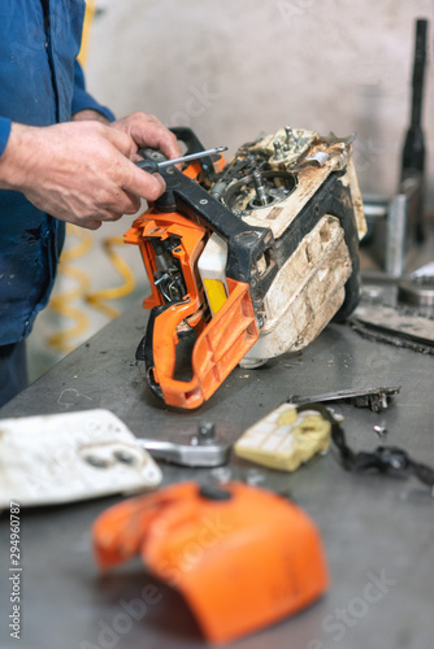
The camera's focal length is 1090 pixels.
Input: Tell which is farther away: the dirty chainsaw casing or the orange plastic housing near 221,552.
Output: The dirty chainsaw casing.
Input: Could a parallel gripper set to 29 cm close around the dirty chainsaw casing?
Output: Yes.
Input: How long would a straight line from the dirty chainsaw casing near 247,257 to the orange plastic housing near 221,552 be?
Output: 37.6 cm.
